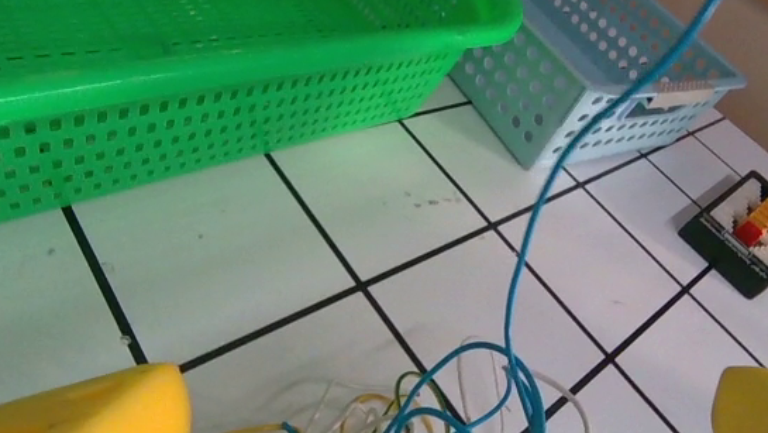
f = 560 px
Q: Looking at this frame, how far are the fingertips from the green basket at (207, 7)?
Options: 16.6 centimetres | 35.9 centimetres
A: 35.9 centimetres
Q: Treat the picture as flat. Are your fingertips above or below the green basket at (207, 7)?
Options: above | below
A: below
